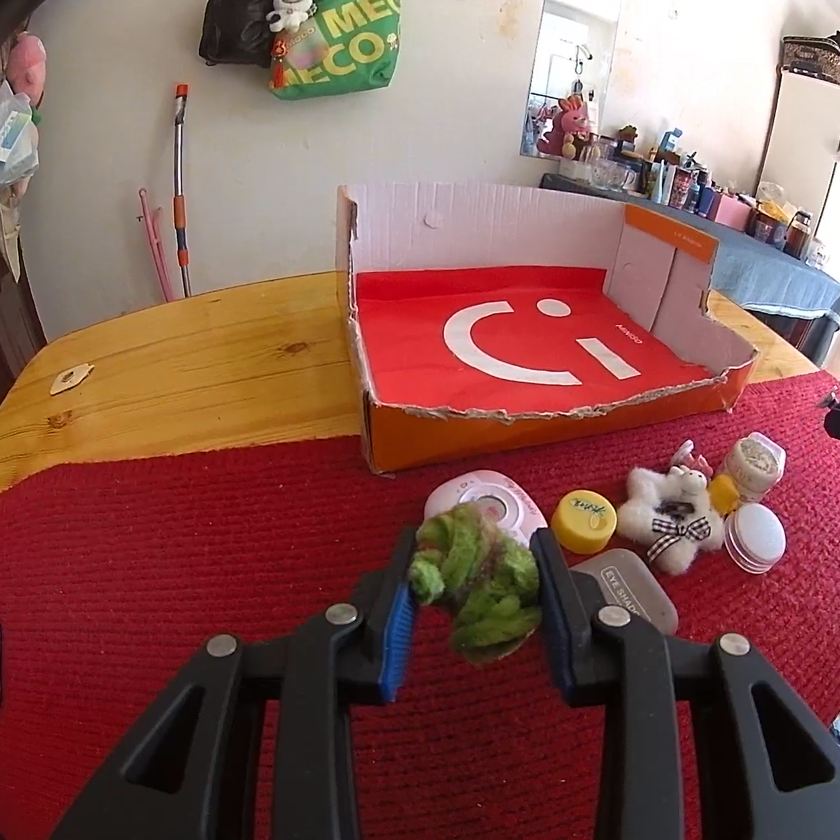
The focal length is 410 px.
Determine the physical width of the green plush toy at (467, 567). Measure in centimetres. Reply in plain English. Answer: Width-wise, the green plush toy at (467, 567) comes in at 2.6 cm.
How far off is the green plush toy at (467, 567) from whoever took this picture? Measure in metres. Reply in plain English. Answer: The camera is separated from the green plush toy at (467, 567) by 0.097 m.
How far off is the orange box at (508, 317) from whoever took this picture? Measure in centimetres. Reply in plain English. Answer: The z-distance from the camera to the orange box at (508, 317) is 35.1 cm.
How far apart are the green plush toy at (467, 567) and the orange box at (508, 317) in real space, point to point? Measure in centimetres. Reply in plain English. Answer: A string stretched from the green plush toy at (467, 567) to the orange box at (508, 317) would measure 29.0 cm.
